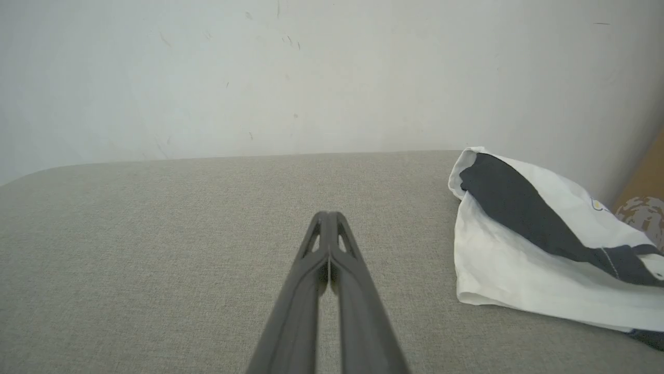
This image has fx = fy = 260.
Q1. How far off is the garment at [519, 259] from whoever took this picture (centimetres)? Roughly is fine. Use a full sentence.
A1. From the viewpoint of this photo, the garment at [519, 259] is 23 cm away.

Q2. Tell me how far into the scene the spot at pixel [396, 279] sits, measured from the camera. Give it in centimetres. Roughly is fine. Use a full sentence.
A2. The spot at pixel [396, 279] sits 24 cm from the camera.

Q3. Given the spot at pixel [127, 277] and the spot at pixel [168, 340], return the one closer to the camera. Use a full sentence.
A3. Of the spot at pixel [127, 277] and the spot at pixel [168, 340], the one in front from the camera's view is the spot at pixel [168, 340].

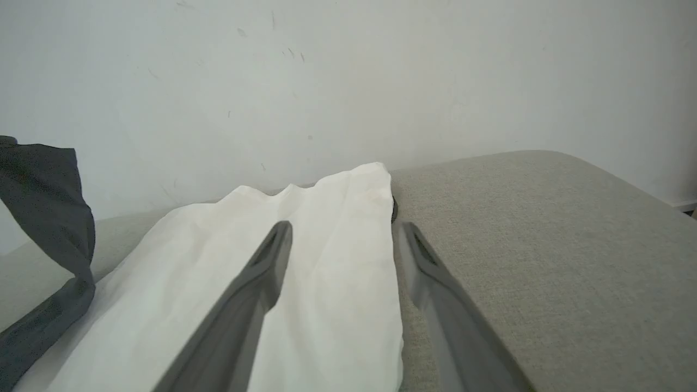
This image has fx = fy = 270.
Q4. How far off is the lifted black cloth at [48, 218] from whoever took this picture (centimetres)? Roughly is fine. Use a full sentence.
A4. From the viewpoint of this photo, the lifted black cloth at [48, 218] is 25 cm away.

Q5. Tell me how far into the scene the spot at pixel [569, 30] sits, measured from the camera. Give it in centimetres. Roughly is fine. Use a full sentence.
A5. The spot at pixel [569, 30] sits 45 cm from the camera.

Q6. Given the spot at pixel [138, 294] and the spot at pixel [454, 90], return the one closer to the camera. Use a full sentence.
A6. Of the spot at pixel [138, 294] and the spot at pixel [454, 90], the one in front from the camera's view is the spot at pixel [138, 294].

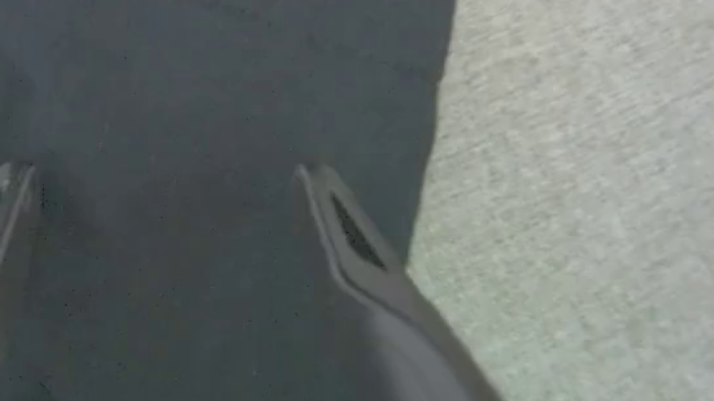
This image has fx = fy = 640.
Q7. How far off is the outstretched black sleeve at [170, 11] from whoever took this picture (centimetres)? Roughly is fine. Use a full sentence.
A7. From the viewpoint of this photo, the outstretched black sleeve at [170, 11] is 11 cm away.

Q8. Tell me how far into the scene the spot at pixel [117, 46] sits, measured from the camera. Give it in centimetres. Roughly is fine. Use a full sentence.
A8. The spot at pixel [117, 46] sits 11 cm from the camera.

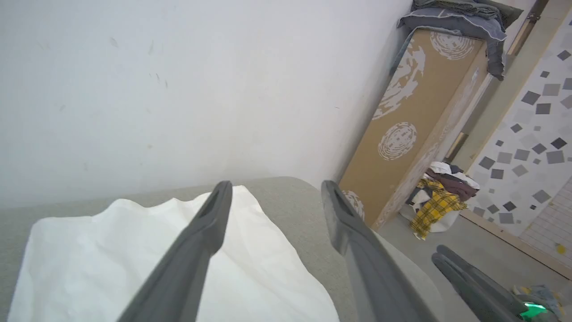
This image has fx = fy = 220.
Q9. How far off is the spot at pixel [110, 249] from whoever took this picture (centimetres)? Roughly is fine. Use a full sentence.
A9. From the viewpoint of this photo, the spot at pixel [110, 249] is 28 cm away.

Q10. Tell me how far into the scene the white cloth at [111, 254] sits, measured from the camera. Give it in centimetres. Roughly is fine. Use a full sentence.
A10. The white cloth at [111, 254] sits 27 cm from the camera.

